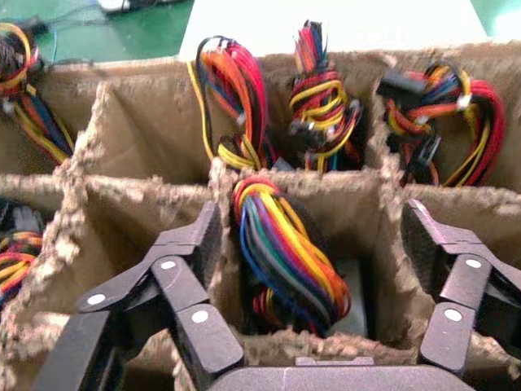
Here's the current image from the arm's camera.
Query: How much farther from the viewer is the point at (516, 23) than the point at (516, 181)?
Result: 144.1 cm
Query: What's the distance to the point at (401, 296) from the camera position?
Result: 16.8 cm
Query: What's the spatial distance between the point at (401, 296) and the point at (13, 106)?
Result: 27.8 cm
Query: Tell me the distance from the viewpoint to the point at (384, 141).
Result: 20.8 cm
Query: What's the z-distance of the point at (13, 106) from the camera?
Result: 25.7 cm
